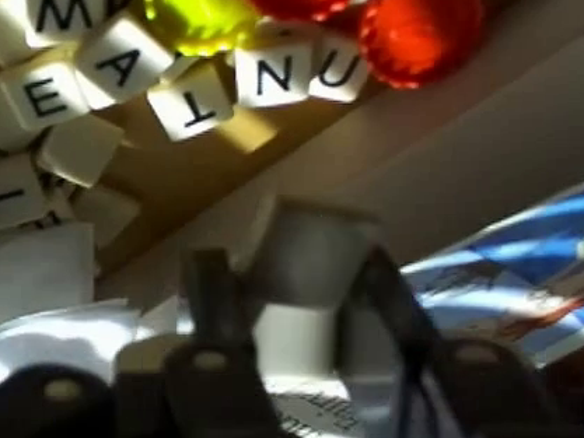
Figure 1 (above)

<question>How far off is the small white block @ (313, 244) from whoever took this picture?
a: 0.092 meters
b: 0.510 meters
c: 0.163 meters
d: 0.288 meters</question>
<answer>c</answer>
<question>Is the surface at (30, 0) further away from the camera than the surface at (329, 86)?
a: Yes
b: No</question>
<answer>b</answer>
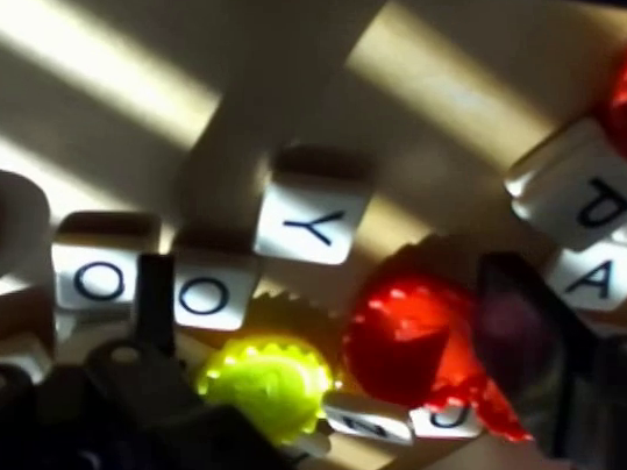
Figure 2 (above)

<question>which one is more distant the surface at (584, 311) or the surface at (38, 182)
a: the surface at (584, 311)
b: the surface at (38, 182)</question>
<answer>a</answer>
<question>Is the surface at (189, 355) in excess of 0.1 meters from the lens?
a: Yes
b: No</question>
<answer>a</answer>
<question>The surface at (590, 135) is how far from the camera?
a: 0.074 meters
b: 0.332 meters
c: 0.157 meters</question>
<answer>c</answer>
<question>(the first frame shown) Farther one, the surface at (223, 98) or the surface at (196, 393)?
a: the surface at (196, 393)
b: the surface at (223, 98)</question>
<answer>b</answer>
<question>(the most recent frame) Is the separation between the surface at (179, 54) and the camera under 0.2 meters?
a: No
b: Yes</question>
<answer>b</answer>
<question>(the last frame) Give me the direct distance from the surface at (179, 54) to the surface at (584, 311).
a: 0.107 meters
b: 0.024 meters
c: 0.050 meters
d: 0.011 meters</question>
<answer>a</answer>
